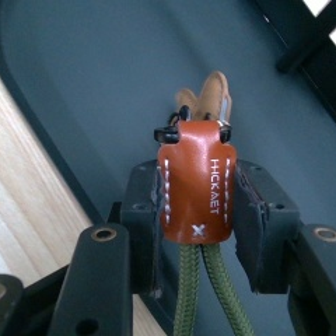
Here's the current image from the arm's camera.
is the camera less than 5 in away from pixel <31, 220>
no

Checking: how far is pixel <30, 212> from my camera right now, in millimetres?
162 mm

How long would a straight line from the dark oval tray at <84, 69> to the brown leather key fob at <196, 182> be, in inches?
4.9 in

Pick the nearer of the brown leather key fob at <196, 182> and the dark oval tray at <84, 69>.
the brown leather key fob

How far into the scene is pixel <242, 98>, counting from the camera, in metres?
0.181 m

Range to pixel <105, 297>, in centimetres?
5.2 cm

